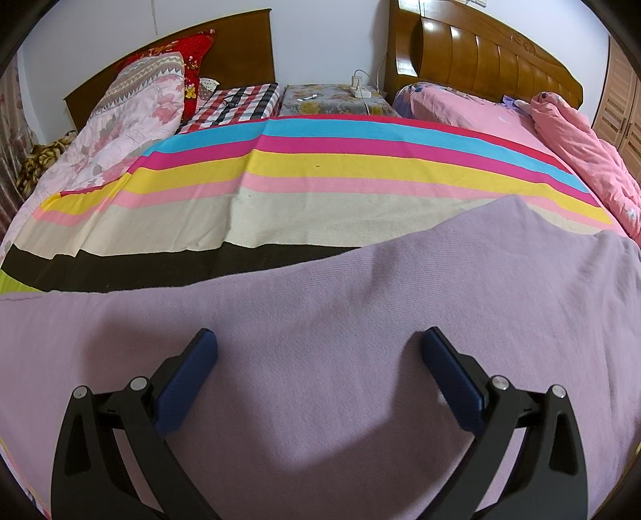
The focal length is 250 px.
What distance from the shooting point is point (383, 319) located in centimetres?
11.0

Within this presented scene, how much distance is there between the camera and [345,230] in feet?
0.502

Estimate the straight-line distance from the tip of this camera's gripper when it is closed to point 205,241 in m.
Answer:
0.090

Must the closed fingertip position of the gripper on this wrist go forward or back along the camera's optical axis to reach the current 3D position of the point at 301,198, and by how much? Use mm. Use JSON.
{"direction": "forward", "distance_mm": 43}

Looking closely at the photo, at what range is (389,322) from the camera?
10.9 cm

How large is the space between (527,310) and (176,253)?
0.227 m

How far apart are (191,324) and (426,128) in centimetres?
33.5

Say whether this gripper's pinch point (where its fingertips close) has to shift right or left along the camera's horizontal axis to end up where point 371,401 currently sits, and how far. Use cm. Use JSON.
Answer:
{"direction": "right", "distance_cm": 2.2}

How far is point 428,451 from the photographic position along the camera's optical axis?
0.076 m

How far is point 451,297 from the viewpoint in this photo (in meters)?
0.116

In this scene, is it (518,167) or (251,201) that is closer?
(251,201)

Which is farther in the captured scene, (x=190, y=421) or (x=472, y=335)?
(x=472, y=335)

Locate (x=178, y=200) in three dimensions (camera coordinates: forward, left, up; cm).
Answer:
(17.7, 11.7, 5.3)

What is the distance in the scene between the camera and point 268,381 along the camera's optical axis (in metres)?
0.095

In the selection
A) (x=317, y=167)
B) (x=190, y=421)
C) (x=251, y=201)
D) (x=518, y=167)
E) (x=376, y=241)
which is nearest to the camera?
(x=190, y=421)

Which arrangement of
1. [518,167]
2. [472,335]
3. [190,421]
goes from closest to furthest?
1. [190,421]
2. [472,335]
3. [518,167]

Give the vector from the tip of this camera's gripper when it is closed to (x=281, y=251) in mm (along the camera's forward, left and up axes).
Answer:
(11, 22, 42)

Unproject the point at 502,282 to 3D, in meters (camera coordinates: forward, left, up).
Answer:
(0.124, -0.114, -0.011)

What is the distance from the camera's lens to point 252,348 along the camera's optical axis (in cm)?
10.4

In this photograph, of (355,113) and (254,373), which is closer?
(254,373)

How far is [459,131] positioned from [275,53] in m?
1.162

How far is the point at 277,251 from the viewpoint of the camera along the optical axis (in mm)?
141

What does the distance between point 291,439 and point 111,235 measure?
0.207 meters

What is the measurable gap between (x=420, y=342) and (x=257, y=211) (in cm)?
13.0

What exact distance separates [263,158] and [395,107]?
1076mm

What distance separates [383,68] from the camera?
0.989 m

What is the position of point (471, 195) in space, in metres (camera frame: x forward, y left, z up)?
(0.184, -0.135, 0.061)
